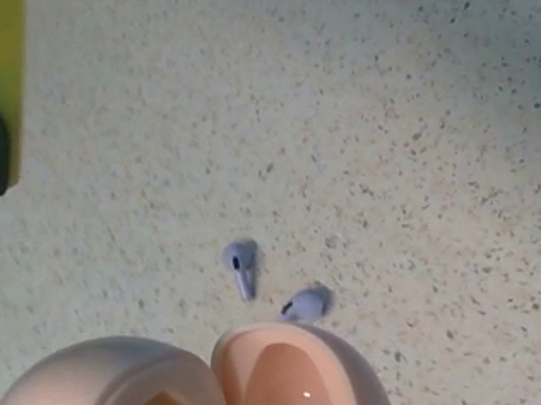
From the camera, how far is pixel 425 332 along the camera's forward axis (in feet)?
0.993

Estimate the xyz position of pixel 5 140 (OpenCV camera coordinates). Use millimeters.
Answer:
(-39, -9, 109)

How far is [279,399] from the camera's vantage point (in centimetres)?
8.3

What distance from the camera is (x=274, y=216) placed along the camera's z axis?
372 mm

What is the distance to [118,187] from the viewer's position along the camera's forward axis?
1.429 feet

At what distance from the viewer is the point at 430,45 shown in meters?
0.375

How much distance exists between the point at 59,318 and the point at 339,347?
1.184 feet

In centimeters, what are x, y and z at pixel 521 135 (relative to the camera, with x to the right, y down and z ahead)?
(12.4, -3.4, 32.5)

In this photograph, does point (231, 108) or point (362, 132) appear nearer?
point (362, 132)

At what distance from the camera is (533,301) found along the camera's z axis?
0.937ft

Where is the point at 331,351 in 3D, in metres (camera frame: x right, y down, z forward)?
(0.007, 0.017, 0.077)

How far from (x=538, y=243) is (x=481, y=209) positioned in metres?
0.033

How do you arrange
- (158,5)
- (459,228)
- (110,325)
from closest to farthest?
(459,228)
(110,325)
(158,5)

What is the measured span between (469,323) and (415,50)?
0.534 feet

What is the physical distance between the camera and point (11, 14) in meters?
0.117

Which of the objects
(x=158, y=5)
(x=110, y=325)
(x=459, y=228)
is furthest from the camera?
(x=158, y=5)

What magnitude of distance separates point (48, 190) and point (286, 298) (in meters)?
0.199

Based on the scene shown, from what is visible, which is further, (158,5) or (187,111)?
(158,5)

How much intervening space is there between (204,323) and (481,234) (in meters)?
0.153

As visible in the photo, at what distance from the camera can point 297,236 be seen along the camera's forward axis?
1.177 ft

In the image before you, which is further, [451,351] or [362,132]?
[362,132]

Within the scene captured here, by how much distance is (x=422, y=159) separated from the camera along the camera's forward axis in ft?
1.132

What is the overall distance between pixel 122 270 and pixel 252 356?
1.093ft
